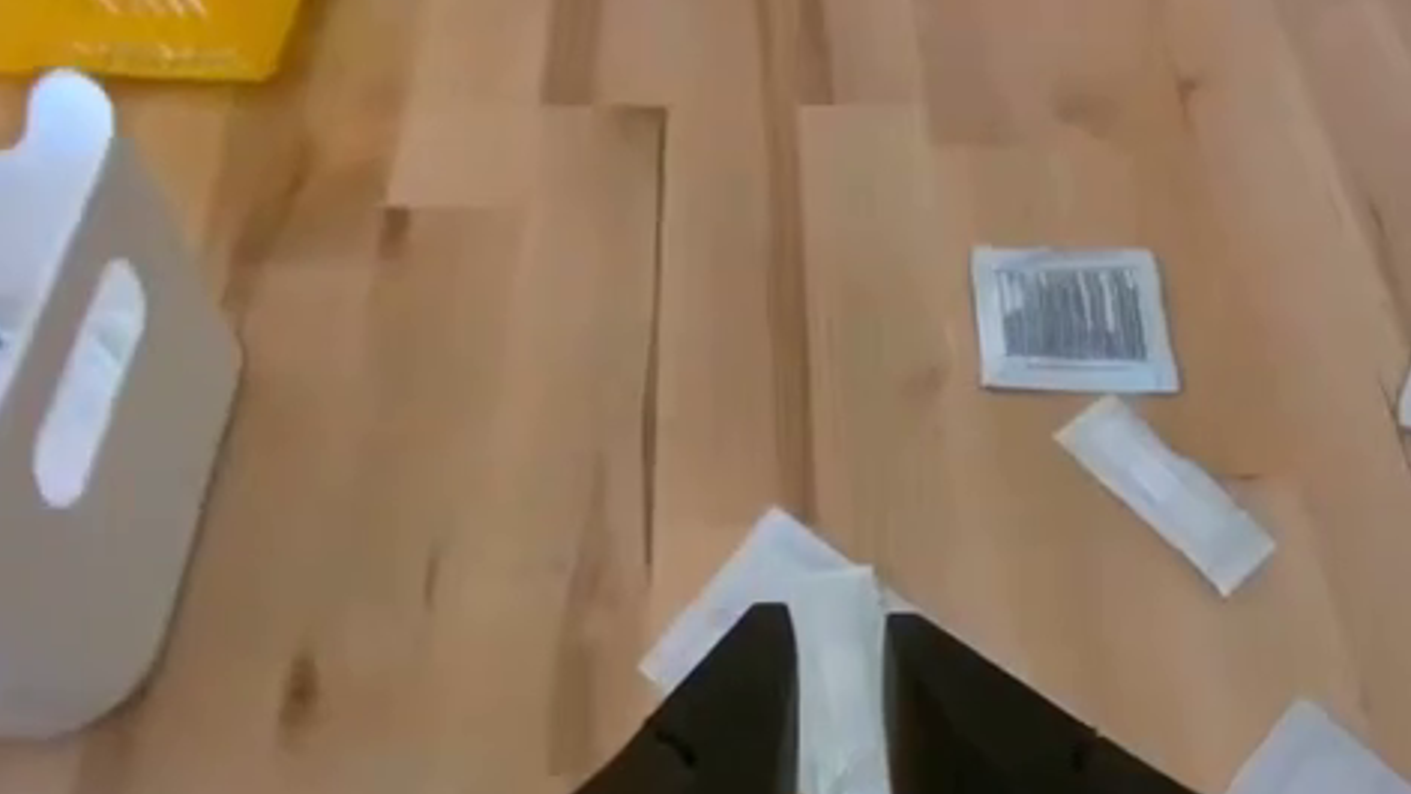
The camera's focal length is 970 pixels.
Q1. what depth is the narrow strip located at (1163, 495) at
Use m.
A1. About 0.259m

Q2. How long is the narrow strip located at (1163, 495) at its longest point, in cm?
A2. About 6.0cm

